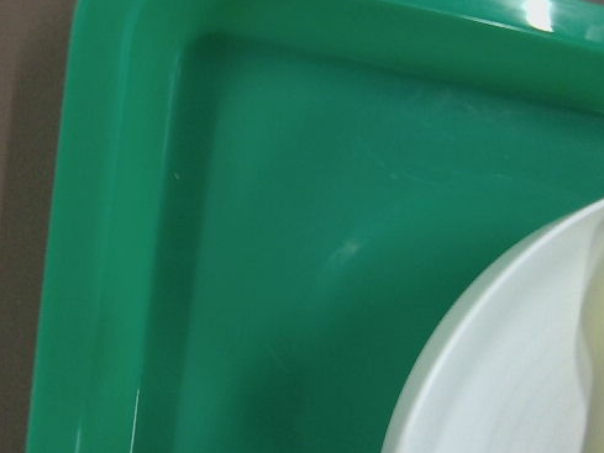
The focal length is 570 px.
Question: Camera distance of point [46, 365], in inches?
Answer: 5.8 in

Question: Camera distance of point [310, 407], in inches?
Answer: 7.5 in

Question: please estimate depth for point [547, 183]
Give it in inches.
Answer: 7.9 in

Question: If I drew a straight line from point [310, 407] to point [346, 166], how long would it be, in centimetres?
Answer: 8.1 cm

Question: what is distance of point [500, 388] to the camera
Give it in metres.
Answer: 0.168 m

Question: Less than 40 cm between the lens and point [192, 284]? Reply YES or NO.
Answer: YES

